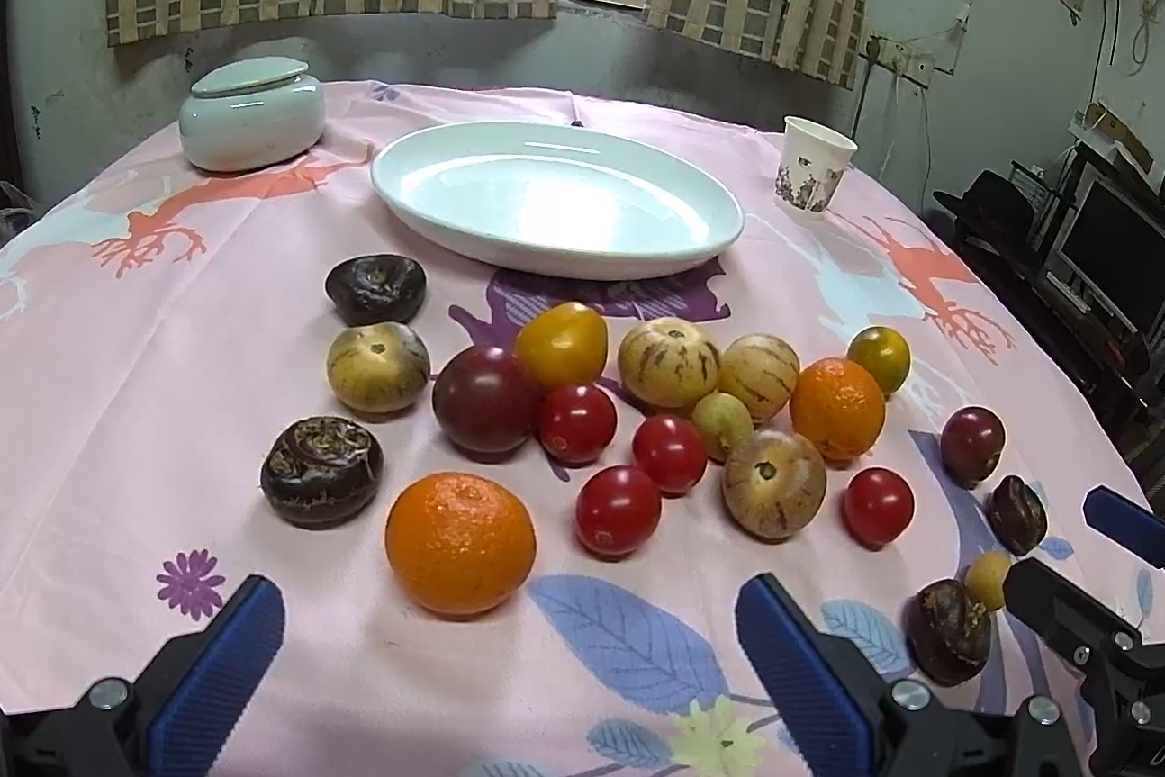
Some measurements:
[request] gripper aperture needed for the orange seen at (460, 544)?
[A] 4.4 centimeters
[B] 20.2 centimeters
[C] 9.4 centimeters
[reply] [A] 4.4 centimeters
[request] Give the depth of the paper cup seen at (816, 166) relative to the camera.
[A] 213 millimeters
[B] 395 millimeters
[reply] [B] 395 millimeters
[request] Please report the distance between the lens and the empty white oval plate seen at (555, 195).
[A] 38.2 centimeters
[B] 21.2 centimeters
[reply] [A] 38.2 centimeters
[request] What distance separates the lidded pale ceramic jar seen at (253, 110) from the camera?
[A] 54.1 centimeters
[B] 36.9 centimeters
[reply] [B] 36.9 centimeters
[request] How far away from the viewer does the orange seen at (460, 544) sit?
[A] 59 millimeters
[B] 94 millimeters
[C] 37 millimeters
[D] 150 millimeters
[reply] [D] 150 millimeters
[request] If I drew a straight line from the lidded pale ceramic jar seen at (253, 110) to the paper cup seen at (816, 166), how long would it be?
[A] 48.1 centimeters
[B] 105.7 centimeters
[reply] [A] 48.1 centimeters
